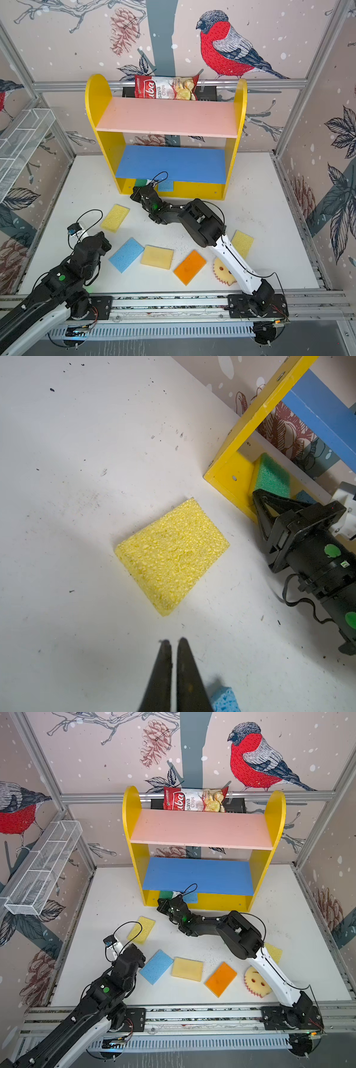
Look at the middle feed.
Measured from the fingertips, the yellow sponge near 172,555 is 11.8 cm away.
